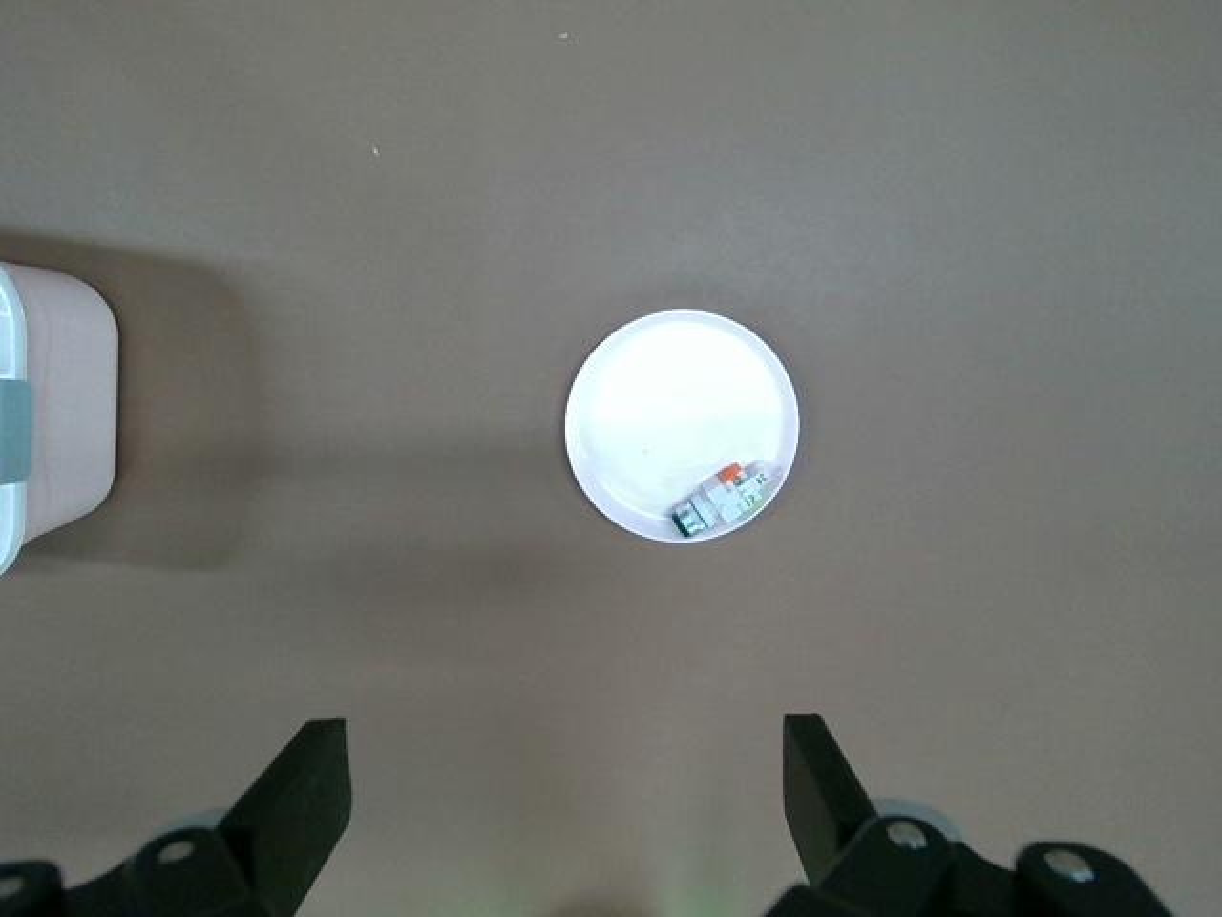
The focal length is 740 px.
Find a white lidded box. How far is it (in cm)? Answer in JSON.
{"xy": [50, 411], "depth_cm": 49.9}
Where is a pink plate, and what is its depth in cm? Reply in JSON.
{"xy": [661, 400], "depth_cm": 59.5}
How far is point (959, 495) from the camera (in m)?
0.61
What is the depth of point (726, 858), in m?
0.66
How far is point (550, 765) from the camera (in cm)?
65.1
